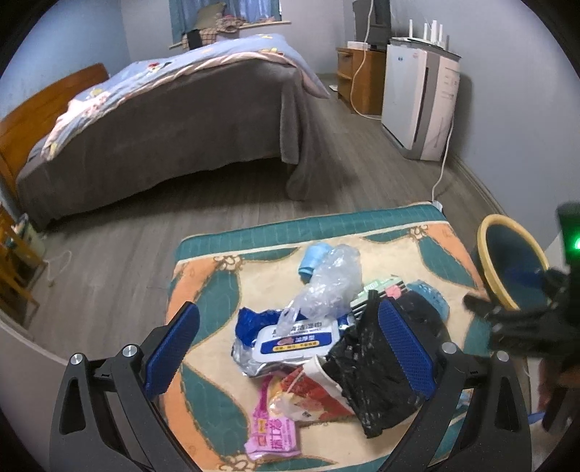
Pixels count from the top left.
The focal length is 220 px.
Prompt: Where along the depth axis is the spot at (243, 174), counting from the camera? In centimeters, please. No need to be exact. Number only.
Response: 92

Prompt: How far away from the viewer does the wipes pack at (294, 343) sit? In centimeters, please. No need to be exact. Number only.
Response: 22

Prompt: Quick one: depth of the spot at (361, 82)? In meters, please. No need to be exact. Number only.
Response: 1.18

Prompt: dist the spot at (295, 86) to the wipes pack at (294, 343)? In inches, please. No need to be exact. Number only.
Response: 25

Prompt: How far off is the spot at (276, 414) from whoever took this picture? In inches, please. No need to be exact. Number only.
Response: 8

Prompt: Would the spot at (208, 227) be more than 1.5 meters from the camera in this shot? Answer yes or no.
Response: no

